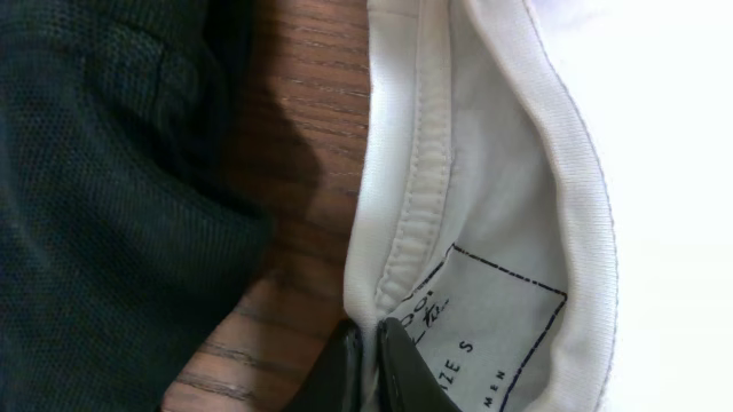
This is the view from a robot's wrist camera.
pixel [503, 196] depth value = 3.9 inches
depth reading for pixel [582, 81] = 4.0 inches
which nearer pixel [638, 185] or pixel [400, 353] = pixel [400, 353]
